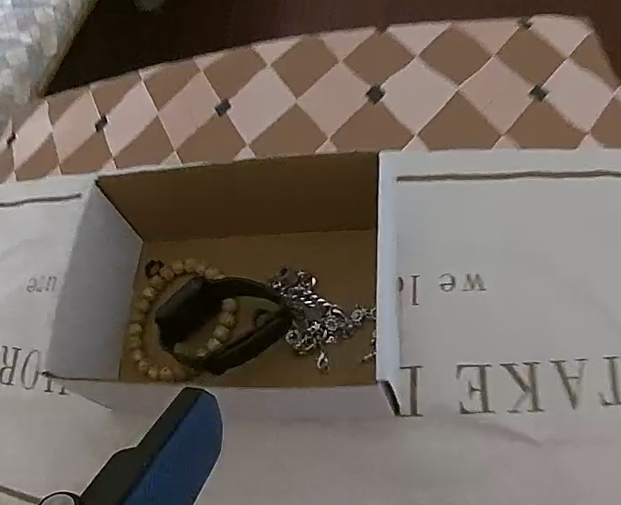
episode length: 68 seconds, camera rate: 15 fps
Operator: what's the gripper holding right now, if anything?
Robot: it doesn't look like it's holding anything.
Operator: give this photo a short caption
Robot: bracelets and a black band in a box
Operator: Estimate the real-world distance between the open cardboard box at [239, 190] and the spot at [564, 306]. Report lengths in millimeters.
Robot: 198 mm.
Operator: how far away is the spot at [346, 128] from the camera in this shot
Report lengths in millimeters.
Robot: 370 mm.
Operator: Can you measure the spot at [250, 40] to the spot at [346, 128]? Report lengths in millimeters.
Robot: 912 mm.
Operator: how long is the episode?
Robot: 68 seconds
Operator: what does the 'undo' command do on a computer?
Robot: reverses your last action
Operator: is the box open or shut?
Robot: open
